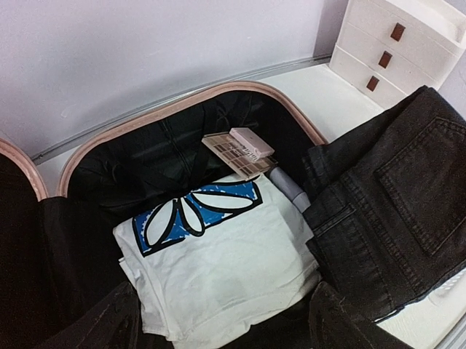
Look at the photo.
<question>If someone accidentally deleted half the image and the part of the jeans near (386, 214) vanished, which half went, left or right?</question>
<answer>right</answer>
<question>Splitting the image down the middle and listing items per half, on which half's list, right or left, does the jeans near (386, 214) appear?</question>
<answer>right</answer>
